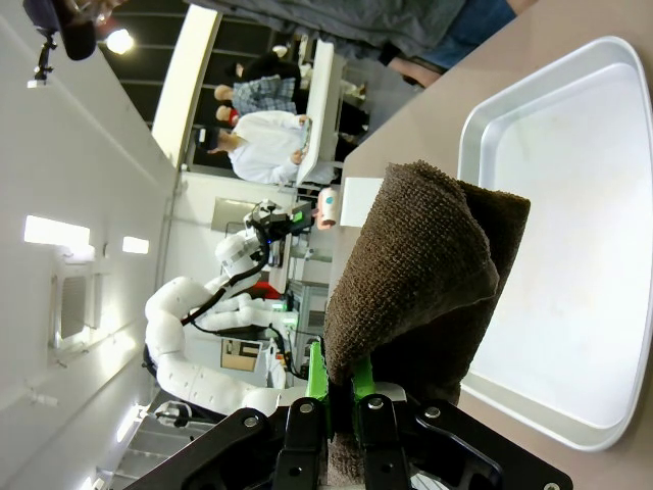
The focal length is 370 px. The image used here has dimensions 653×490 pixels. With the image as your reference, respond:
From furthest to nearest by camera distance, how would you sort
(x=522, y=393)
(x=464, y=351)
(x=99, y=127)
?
(x=99, y=127) → (x=522, y=393) → (x=464, y=351)

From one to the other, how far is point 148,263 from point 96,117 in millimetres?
2485

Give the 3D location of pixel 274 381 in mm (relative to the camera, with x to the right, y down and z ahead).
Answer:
(-383, 948, 2613)

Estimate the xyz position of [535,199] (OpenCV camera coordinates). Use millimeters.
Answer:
(224, -57, 356)

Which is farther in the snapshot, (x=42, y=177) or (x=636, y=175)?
(x=42, y=177)

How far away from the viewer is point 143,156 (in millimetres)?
4107

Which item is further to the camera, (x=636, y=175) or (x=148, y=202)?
(x=148, y=202)

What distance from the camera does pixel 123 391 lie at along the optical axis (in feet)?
12.478

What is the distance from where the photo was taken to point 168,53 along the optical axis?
5.168 m

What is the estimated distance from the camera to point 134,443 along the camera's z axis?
364.8 cm

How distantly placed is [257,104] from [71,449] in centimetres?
375.9

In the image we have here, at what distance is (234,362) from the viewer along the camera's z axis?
3.183 metres

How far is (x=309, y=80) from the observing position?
365.7 centimetres

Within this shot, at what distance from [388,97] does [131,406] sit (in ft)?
15.199

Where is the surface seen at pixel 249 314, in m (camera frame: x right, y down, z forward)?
(-0.499, 0.404, 2.343)

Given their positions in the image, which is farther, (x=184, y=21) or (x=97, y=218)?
(x=184, y=21)

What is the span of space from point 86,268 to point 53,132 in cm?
131.7

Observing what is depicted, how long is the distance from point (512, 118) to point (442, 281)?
0.385 m

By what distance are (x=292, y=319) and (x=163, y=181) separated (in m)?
3.798

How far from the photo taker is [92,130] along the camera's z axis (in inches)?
105.12

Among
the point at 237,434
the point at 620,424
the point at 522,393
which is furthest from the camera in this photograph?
the point at 522,393

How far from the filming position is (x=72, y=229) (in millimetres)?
2564

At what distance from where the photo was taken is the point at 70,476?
2190 millimetres
